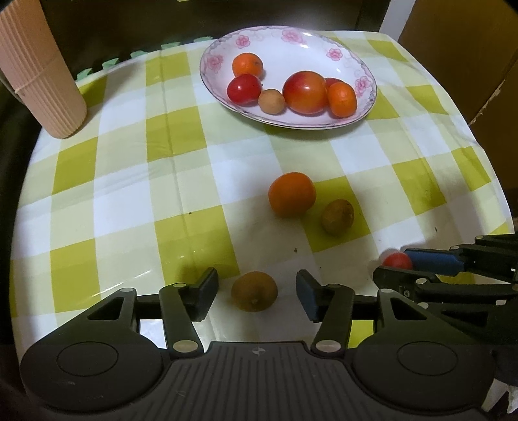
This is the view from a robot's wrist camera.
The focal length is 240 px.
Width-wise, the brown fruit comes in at 3.2 cm.
